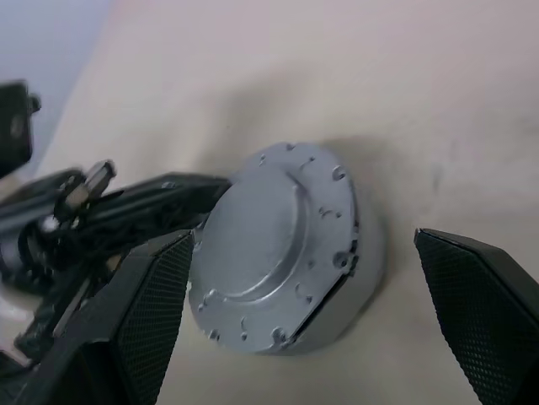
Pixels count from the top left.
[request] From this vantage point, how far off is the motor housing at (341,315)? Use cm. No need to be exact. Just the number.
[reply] 12
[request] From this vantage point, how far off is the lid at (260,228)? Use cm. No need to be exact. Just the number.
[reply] 13
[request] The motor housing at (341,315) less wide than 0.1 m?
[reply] yes
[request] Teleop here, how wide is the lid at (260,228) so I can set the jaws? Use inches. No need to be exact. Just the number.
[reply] 3
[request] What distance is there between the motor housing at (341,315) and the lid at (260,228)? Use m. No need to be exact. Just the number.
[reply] 0.04
